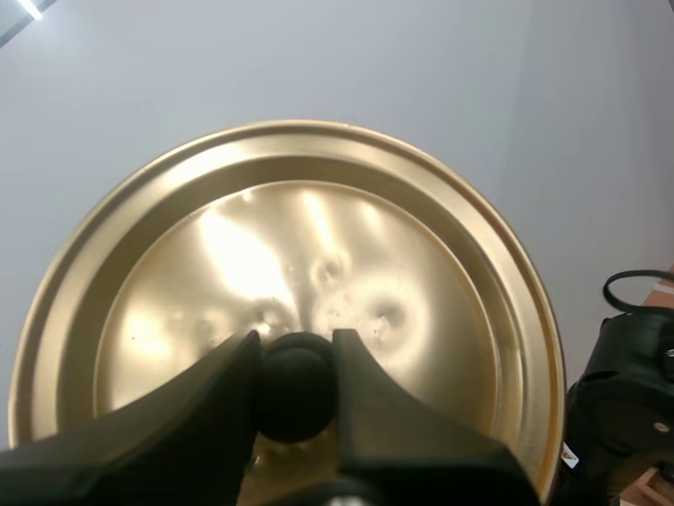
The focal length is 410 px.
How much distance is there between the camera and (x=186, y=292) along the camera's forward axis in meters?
0.152

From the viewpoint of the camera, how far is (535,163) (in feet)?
1.769

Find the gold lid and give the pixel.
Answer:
[317, 242]

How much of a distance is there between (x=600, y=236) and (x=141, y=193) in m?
0.646

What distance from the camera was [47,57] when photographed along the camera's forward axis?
1.062 feet

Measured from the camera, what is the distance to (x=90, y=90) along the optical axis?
339 millimetres

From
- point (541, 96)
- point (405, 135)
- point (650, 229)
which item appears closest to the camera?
point (405, 135)

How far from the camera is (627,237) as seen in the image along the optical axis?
0.627 m

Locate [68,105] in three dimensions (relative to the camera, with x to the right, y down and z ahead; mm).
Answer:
(-228, -121, 335)

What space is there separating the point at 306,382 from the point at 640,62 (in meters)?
0.700

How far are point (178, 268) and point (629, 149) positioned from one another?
67.2 centimetres

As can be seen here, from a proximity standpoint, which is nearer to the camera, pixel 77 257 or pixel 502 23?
pixel 77 257

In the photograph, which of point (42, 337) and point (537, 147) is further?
point (537, 147)

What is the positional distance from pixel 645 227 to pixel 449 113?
40.2 centimetres

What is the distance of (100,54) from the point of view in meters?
0.337

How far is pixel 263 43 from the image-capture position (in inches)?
15.24

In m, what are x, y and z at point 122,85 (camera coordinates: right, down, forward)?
(-0.190, -0.142, 0.347)

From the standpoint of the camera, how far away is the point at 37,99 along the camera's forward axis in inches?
12.83
